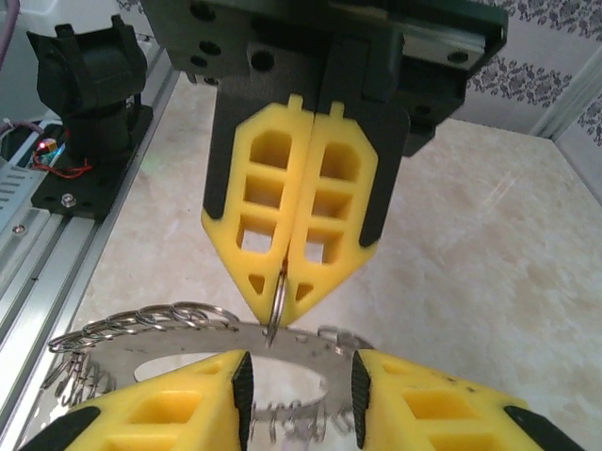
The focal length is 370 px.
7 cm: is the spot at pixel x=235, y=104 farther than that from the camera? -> yes
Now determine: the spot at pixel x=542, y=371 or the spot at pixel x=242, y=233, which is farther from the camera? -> spot at pixel x=542, y=371
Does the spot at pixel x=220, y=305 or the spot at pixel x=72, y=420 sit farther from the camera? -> spot at pixel x=220, y=305
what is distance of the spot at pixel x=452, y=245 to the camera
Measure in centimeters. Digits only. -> 46.4
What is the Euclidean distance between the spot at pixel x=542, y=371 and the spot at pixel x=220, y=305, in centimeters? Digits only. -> 32.9
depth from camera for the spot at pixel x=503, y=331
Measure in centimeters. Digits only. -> 39.3
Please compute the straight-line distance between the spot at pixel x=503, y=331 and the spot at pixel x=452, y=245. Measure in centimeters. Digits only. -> 11.7
